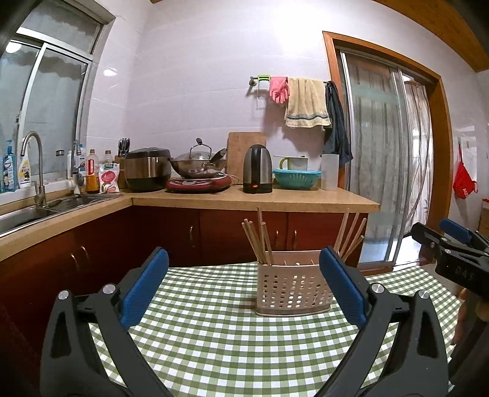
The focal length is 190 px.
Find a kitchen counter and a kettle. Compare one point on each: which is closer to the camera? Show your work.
Kitchen counter: at (254, 200), depth: about 75.7 cm
Kettle: at (257, 169), depth: about 86.5 cm
Depths: 75.7 < 86.5
Closer: kitchen counter
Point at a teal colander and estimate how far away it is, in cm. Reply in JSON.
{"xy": [296, 178], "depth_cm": 98.8}
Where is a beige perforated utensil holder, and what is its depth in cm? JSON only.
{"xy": [293, 290], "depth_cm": 35.0}
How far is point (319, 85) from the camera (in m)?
1.05
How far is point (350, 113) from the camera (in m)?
1.20
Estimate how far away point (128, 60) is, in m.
1.13
